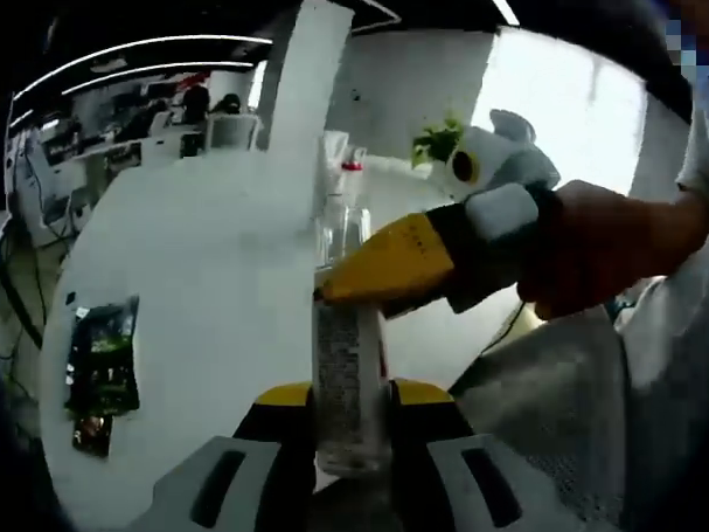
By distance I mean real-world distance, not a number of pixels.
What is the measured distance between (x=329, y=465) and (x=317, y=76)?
323.5 centimetres

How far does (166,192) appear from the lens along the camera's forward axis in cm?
49.0

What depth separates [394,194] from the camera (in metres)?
0.778

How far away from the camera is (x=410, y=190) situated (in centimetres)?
88.1

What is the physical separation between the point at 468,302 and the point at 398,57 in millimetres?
3562

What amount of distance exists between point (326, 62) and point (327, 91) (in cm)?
40.5

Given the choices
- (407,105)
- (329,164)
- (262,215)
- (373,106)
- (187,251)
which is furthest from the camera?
(373,106)

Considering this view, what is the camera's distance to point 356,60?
108.84 inches

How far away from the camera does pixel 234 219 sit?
0.433 m

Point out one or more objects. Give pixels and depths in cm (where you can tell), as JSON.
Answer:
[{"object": "white tube", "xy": [334, 164], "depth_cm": 40.1}, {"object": "green plant", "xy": [440, 140], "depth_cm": 97.3}, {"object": "green packet", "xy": [102, 368]}]

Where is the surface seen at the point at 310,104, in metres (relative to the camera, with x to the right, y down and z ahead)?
(-0.533, -1.928, 2.480)

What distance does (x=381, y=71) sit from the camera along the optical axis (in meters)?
2.583

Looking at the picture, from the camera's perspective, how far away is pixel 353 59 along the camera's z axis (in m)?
2.790

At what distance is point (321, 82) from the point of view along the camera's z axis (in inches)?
93.25

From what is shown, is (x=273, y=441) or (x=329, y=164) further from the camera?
(x=329, y=164)

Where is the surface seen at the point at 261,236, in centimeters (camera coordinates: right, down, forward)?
(-15.9, -5.0, 40.0)

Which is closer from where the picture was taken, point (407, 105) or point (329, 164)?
point (329, 164)

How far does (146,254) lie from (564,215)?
1.601ft
